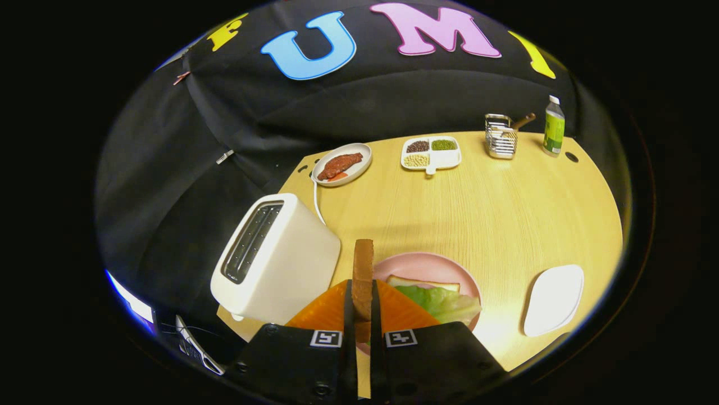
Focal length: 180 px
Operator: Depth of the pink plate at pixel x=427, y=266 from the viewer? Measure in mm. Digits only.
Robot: 258
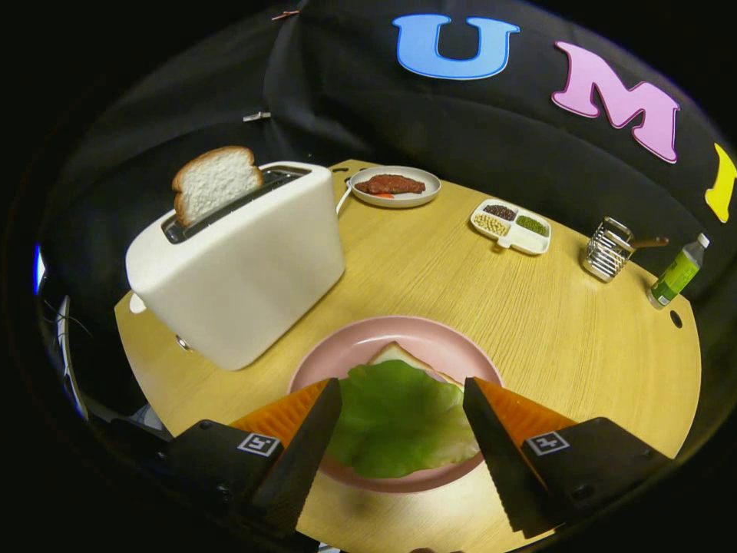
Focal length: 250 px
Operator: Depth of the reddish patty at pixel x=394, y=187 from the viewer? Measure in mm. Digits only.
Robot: 507
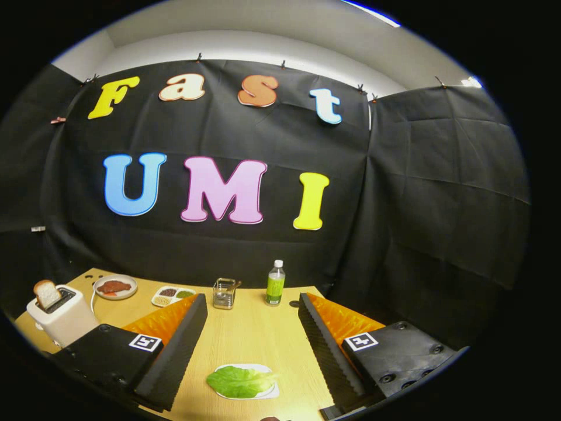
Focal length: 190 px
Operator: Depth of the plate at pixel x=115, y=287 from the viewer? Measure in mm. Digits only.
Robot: 486
